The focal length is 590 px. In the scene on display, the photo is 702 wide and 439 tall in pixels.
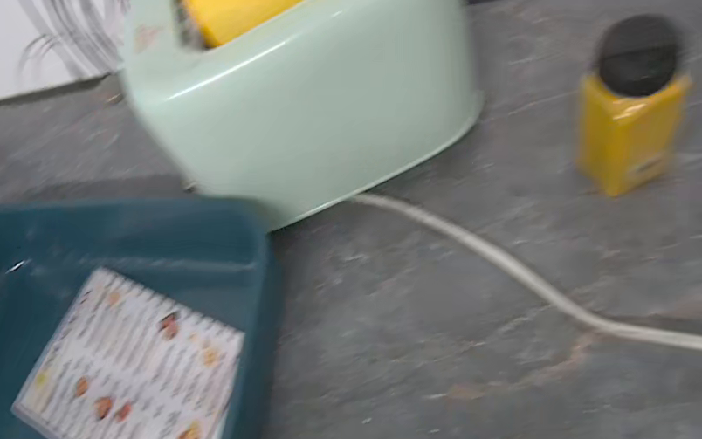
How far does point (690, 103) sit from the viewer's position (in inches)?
17.32

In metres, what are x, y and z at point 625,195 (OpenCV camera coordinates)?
(0.183, -0.012, 0.422)

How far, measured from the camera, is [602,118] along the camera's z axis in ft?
1.24

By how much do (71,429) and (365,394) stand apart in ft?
0.83

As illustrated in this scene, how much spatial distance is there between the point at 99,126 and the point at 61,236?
163 mm

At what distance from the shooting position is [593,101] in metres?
0.38

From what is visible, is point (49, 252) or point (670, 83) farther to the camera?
point (49, 252)

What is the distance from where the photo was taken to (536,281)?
1.333 ft

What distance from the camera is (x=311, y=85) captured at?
0.38m

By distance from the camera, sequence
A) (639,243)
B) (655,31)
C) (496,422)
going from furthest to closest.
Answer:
1. (639,243)
2. (496,422)
3. (655,31)

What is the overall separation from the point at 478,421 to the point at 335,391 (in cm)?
10.1

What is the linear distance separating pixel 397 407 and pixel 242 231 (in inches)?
6.63

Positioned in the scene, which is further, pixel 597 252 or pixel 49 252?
pixel 49 252

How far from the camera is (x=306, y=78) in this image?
376mm

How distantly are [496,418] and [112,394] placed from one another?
0.30 m

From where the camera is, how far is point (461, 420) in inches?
14.91

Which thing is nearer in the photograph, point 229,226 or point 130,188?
point 229,226

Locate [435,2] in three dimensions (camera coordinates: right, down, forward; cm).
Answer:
(4.7, -11.8, 37.7)

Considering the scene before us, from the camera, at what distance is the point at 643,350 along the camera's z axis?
0.37 metres

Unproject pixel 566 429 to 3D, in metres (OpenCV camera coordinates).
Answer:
(0.130, 0.122, 0.359)

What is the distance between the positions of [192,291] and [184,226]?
0.192ft

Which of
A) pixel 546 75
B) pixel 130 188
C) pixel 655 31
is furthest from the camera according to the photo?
pixel 130 188

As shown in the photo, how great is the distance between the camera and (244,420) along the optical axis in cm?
36.9
